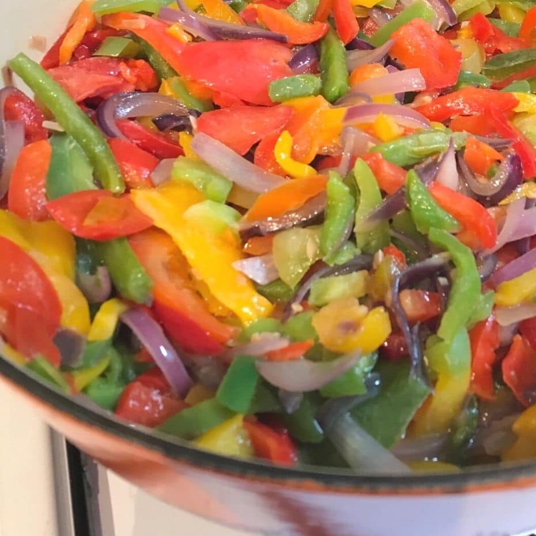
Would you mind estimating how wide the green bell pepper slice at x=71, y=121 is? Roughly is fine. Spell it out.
one centimetre

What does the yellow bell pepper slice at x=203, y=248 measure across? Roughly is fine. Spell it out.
two centimetres

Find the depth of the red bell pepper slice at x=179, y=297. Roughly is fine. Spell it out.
thirty-five centimetres

